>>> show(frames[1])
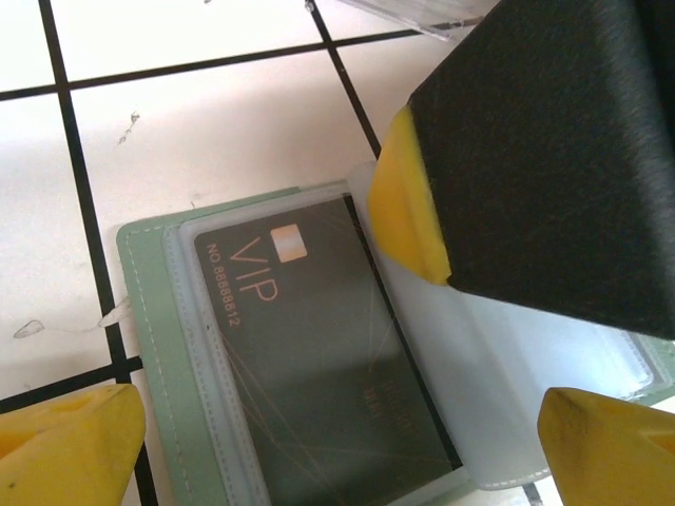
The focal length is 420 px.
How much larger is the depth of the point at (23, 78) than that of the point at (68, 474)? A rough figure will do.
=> Roughly 7 centimetres
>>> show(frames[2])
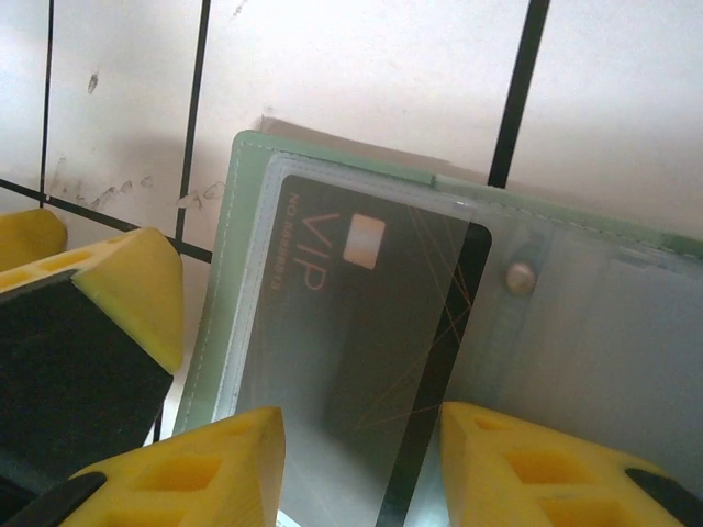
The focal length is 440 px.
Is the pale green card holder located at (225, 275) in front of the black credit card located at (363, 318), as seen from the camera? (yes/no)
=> No
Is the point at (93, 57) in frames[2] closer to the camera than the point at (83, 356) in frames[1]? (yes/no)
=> No
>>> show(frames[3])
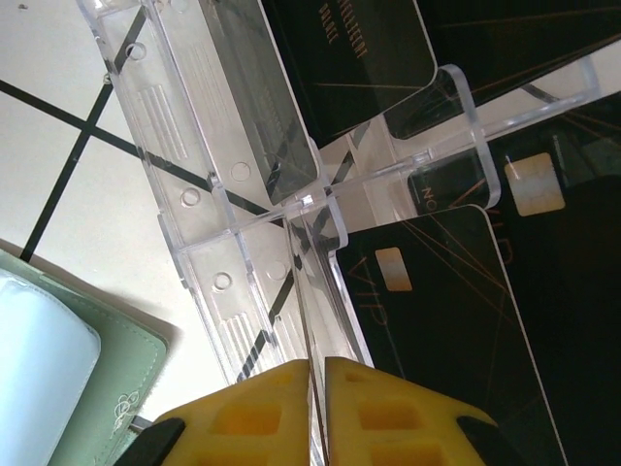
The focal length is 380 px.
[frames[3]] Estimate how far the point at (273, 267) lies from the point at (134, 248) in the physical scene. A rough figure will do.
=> Roughly 6 centimetres
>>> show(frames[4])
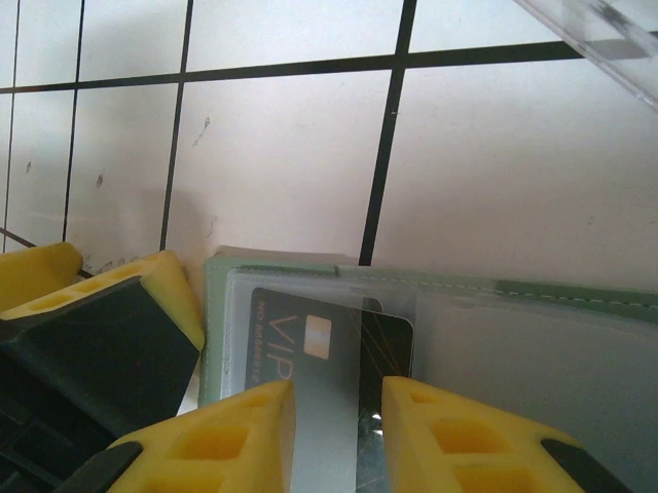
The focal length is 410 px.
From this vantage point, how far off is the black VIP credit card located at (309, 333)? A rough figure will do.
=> Roughly 12 centimetres
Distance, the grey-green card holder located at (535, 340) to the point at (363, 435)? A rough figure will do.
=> Roughly 5 centimetres
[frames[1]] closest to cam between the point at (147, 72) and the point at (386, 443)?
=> The point at (386, 443)
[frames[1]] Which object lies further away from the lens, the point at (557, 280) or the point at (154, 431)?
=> The point at (154, 431)
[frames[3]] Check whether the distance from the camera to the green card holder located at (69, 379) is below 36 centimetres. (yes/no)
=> Yes
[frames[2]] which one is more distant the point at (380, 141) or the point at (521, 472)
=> The point at (380, 141)
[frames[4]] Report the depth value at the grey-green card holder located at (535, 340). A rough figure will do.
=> Roughly 9 centimetres
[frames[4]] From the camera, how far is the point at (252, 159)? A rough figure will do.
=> Roughly 14 centimetres
